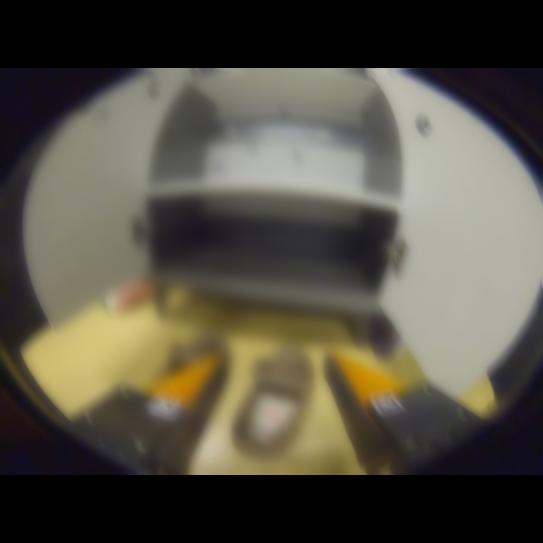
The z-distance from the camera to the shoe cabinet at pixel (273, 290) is 33.5 centimetres.
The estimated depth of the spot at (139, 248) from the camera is 31.2 centimetres.
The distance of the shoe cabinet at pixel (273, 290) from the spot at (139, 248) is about 27.9 centimetres.
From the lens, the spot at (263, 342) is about 36.3 centimetres away.
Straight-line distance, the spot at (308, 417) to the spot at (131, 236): 45.6 centimetres.
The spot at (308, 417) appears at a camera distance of 19.5 centimetres.
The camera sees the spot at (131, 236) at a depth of 28.5 centimetres.
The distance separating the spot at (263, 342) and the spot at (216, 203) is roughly 47.0 centimetres.
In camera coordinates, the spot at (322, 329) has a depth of 41.2 centimetres.
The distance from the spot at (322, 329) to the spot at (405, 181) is 38.5 centimetres.
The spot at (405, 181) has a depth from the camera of 21.7 centimetres.
